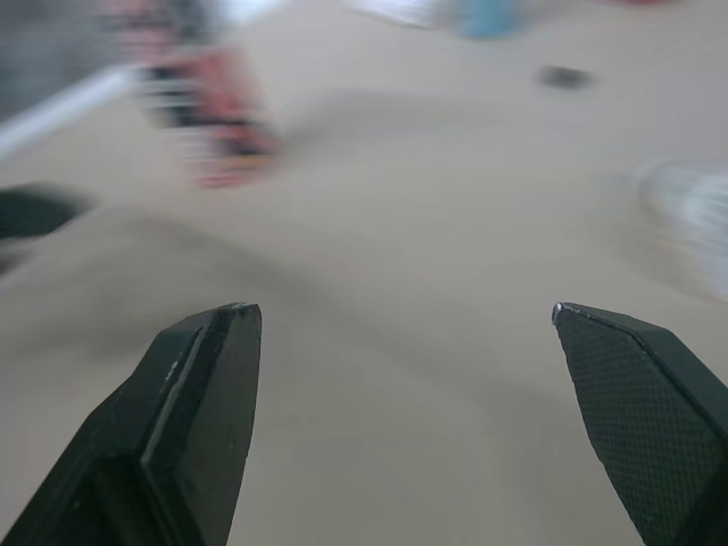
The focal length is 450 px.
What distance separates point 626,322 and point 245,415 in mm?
72

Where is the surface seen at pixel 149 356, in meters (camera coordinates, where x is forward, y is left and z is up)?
(0.068, 0.033, -0.012)

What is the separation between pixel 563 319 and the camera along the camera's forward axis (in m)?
0.100

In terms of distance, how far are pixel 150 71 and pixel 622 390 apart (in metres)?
0.319

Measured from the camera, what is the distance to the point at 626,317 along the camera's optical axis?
0.083 metres

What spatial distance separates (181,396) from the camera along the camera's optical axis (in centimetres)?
6.1

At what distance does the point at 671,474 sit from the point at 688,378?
1.4 centimetres

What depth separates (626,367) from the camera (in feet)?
0.245

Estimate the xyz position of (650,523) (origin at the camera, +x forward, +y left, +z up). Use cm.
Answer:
(6.8, -4.4, -3.9)

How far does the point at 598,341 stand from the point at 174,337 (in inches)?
3.01

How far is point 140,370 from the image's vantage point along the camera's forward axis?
65mm

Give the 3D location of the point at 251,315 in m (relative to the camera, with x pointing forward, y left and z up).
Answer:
(0.094, 0.024, -0.009)

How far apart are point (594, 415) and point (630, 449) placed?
13 millimetres

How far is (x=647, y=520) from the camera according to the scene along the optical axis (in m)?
0.069

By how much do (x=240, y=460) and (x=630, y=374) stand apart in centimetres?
6.9

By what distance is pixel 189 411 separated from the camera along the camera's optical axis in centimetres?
6.0

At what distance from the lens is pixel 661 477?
2.61 inches

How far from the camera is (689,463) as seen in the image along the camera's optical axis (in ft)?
0.199
